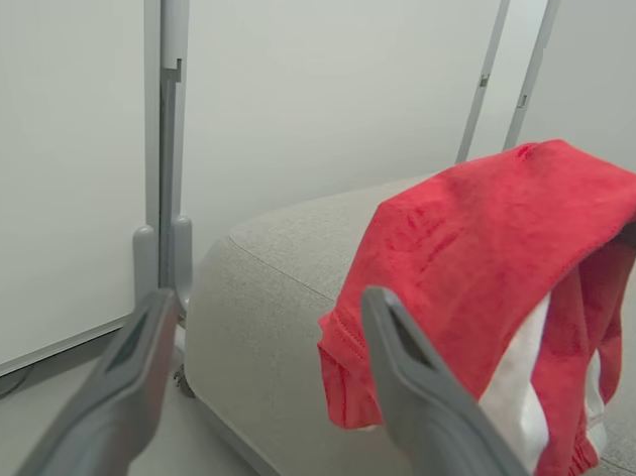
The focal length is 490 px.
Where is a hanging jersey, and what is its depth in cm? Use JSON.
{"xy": [497, 242], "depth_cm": 17.8}
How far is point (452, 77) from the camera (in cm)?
131.9
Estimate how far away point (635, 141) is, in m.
1.200
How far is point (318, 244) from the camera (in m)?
0.549
